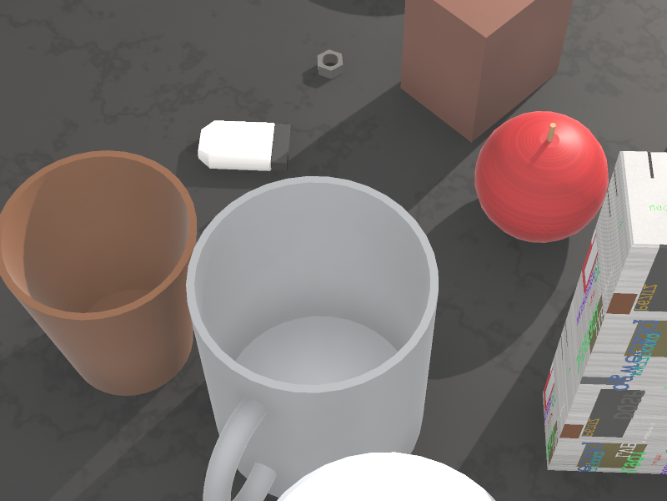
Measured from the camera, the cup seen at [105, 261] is 52 cm away.
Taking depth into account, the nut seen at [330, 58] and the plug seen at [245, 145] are 8 cm apart.
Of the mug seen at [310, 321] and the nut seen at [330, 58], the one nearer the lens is the mug.
